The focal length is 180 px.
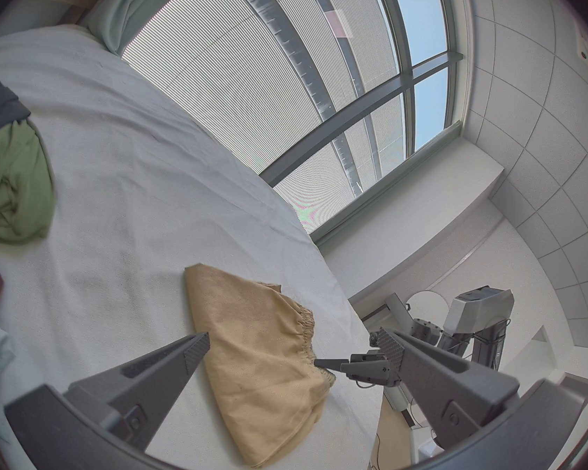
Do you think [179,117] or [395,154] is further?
[395,154]

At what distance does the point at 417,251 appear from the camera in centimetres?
180.3

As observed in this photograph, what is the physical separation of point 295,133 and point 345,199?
3.376 ft

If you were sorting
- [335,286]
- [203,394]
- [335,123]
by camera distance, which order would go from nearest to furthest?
[203,394] → [335,286] → [335,123]

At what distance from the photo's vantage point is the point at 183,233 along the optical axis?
270mm

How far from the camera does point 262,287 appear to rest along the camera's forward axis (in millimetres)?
295

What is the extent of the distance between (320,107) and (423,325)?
1.51 meters

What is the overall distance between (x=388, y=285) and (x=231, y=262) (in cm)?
255.7

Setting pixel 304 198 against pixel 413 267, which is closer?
pixel 304 198

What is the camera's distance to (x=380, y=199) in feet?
6.70

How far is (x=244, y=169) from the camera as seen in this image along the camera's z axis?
1015 millimetres

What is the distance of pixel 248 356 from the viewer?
0.18 m

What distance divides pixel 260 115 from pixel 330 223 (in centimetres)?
136.8

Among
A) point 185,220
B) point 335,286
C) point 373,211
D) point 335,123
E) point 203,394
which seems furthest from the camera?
point 373,211

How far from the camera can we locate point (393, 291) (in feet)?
7.49

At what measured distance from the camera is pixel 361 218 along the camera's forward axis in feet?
6.86

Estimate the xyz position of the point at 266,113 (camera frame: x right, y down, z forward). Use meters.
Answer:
(-0.182, -0.836, 1.098)

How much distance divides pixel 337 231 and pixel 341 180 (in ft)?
2.03

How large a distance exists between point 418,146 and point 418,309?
2199 millimetres

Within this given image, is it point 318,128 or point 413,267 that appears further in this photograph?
point 413,267

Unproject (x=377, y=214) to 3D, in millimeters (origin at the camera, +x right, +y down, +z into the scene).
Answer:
(979, -242, 2024)

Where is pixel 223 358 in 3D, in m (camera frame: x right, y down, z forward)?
(-0.073, 0.129, 0.156)

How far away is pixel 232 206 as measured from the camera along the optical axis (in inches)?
20.23
